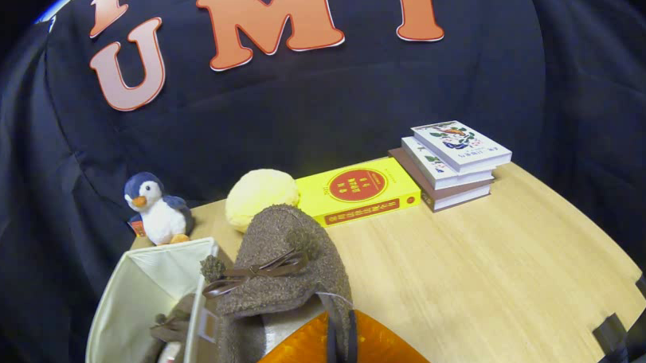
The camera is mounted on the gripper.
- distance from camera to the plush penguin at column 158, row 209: 51.4cm.
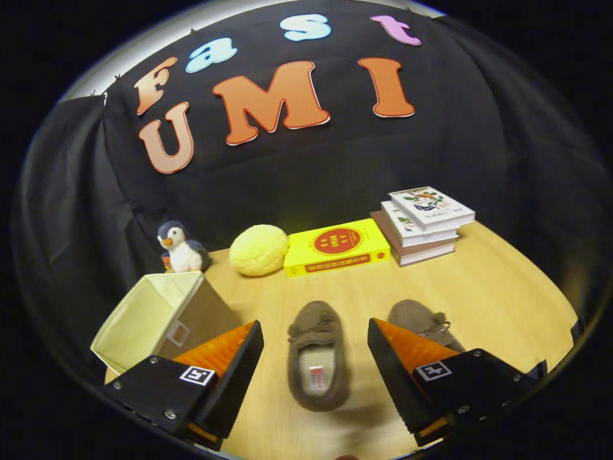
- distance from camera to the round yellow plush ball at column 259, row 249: 47.9cm.
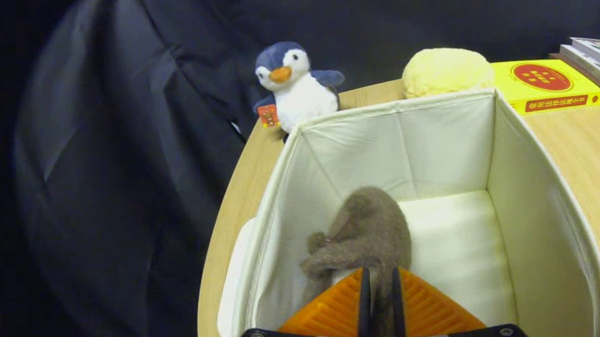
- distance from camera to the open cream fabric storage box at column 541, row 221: 10.0cm.
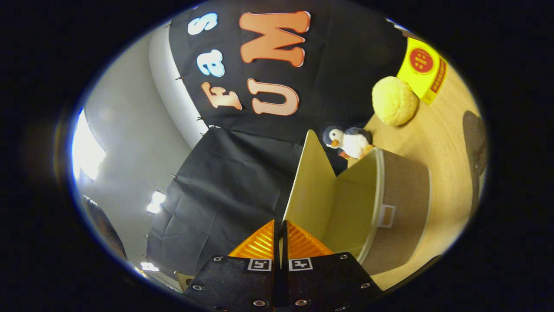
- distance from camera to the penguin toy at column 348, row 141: 49.8cm.
